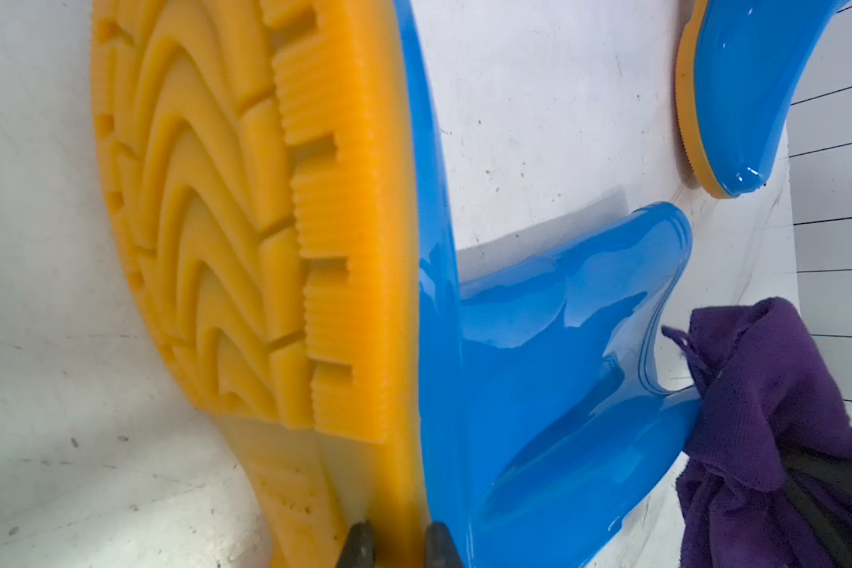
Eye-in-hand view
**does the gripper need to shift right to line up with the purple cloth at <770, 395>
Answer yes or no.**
yes

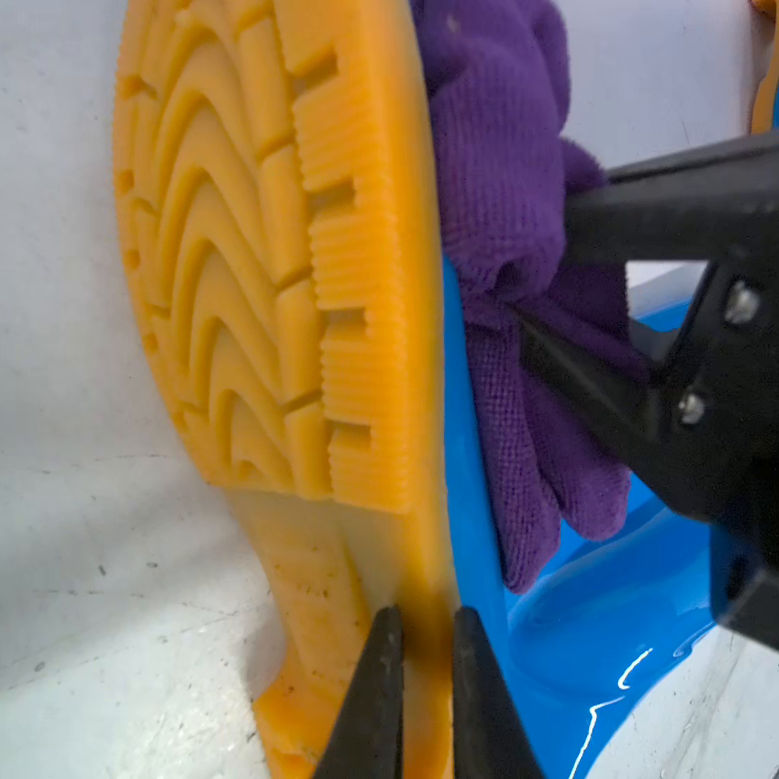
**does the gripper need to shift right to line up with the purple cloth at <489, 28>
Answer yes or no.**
yes

